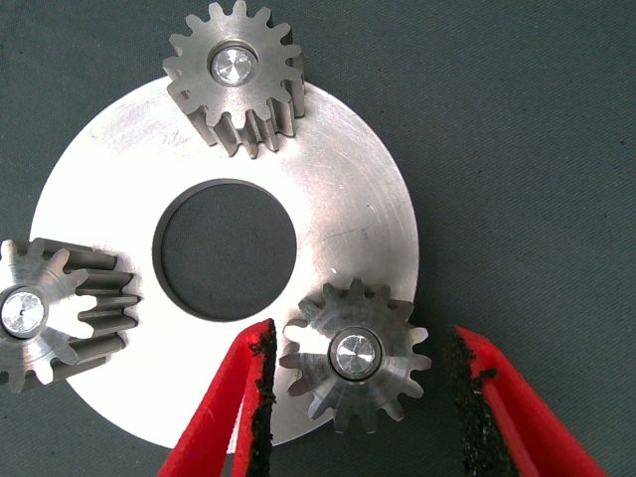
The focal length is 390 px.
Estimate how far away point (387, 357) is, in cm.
10.4
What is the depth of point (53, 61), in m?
0.148
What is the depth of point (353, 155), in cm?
13.9
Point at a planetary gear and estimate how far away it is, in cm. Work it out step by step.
Pixel: (350, 348)
Opposite edges: (285, 353), (428, 358)
Size in pixels = sqrt((428 - 285)**2 + (358 - 353)**2) = 143 px
Physical size ~ 4.1 cm
Distance = focal length * physical size / size in pixels = 390 * 4.1 / 143 = 11.2 cm
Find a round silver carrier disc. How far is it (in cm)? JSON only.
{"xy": [140, 159], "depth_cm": 13.6}
